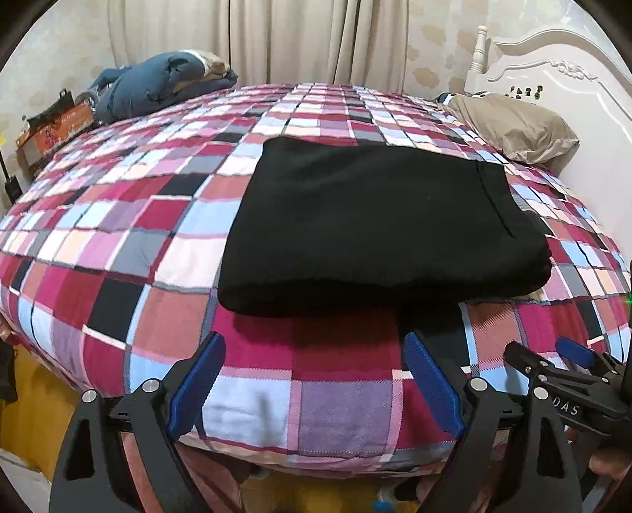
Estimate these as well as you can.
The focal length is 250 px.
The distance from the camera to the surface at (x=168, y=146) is 16 in.
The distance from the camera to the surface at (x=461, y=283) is 6 in.
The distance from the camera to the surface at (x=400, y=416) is 5 in.
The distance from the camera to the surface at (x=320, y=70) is 50 in.
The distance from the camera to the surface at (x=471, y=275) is 6 in.
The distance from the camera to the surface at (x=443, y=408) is 3 in.
